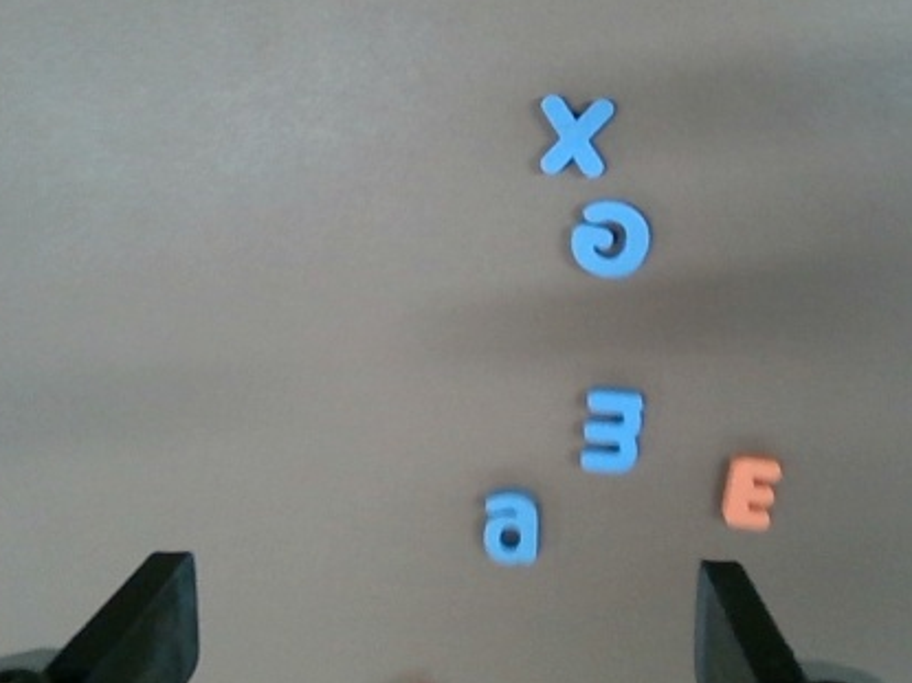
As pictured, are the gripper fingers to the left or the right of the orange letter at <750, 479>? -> left
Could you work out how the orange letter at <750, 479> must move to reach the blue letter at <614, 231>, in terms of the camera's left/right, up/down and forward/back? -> 64 mm left, then 111 mm up, then 16 mm back
